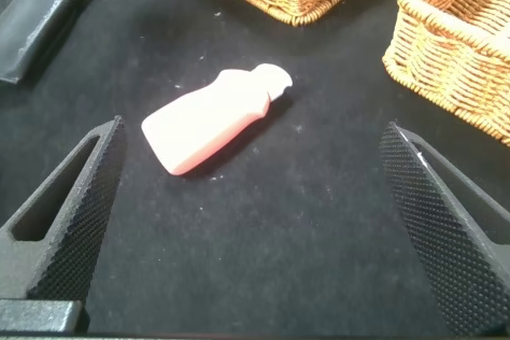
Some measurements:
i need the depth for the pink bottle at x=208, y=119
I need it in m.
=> 0.256 m
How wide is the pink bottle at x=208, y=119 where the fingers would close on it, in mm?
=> 46 mm
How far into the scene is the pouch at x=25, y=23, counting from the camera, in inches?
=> 14.3 in
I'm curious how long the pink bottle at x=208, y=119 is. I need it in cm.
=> 11.7 cm
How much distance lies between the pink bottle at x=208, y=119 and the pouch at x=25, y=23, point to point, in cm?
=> 25.2 cm
